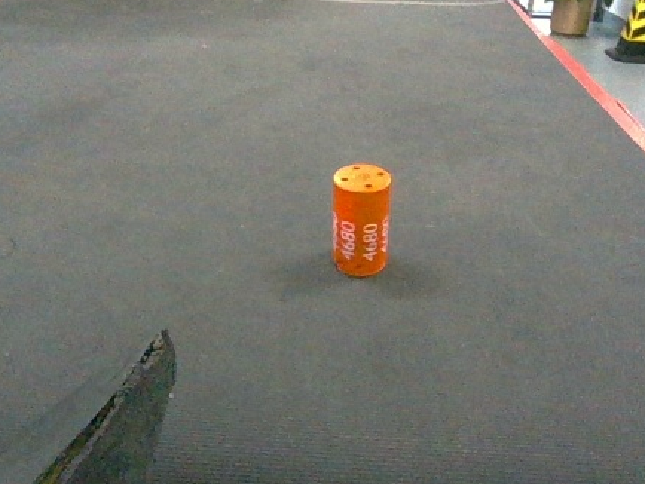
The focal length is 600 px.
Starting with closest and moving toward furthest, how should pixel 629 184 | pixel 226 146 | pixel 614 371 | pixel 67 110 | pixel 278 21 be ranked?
pixel 614 371
pixel 629 184
pixel 226 146
pixel 67 110
pixel 278 21

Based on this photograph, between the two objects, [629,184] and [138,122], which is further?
[138,122]

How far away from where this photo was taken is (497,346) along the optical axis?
0.42 m

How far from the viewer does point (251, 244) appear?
0.53 m

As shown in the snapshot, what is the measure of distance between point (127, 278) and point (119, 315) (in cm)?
4.8

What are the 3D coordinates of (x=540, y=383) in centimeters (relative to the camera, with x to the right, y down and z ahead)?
(14.5, 9.5, 39.4)

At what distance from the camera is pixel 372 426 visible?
1.206 feet

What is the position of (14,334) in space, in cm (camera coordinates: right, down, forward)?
(-22.2, 6.7, 43.4)

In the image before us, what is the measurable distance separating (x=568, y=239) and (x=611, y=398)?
0.20 meters

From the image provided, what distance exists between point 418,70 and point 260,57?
280 millimetres

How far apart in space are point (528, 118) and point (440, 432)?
0.58 meters

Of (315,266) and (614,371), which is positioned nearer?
(614,371)

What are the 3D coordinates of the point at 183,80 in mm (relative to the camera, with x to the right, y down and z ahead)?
(-221, -256, 934)

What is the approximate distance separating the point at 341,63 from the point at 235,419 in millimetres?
786

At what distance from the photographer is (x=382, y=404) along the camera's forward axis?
0.38 meters

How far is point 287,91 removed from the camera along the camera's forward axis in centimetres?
90.1

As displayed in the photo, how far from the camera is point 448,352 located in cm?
41.8

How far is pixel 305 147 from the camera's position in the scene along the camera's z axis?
2.359ft

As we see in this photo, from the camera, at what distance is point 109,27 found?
4.023 ft

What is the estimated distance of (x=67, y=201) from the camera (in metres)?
0.60

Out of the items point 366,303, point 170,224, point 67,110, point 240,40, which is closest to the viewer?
point 366,303

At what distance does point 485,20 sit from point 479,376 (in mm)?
1150

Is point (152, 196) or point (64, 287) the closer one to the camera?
point (64, 287)
